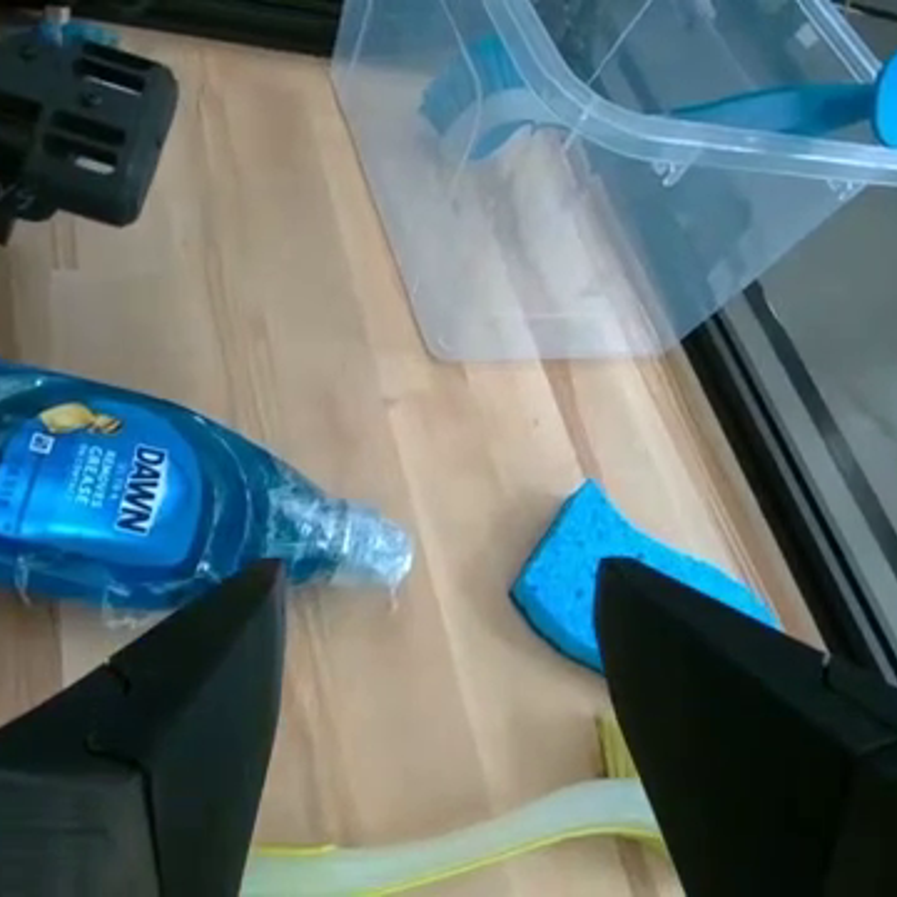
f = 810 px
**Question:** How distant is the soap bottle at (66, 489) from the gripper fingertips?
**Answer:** About 7 inches

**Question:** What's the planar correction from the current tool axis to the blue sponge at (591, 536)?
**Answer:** Right by 3 inches, down by 4 inches

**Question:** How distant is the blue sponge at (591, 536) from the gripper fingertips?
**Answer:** About 9 inches

